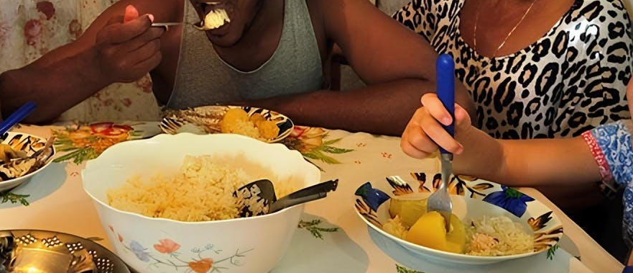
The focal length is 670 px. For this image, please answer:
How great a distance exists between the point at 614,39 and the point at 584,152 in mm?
711

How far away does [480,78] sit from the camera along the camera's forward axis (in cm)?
223

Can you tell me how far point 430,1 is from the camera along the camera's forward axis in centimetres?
257

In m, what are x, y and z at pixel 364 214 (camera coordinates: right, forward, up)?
(0.07, 1.04, -0.11)

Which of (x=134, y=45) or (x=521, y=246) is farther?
(x=134, y=45)

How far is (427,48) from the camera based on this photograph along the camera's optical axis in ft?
6.15

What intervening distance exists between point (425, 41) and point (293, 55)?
37cm

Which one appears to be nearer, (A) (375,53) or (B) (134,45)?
(B) (134,45)

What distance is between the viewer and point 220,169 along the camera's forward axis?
0.96 metres

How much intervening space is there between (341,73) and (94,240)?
6.02 feet

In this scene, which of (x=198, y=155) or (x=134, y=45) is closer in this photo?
(x=198, y=155)

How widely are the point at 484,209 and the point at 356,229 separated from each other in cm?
23

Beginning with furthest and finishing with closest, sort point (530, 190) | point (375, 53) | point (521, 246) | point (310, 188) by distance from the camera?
point (375, 53)
point (530, 190)
point (521, 246)
point (310, 188)

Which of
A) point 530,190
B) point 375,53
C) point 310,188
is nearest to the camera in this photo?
point 310,188

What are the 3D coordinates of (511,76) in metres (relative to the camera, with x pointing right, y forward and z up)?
(0.57, 2.15, 0.18)

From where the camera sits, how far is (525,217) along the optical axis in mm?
1119

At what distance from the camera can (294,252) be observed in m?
0.97

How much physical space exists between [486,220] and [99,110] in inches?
76.1

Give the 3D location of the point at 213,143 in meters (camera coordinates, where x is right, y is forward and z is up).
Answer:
(-0.16, 1.05, -0.01)

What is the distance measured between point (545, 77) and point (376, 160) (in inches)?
35.5

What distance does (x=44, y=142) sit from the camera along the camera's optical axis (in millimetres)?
1271

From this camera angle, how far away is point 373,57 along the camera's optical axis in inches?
75.3

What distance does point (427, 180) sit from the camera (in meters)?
1.22
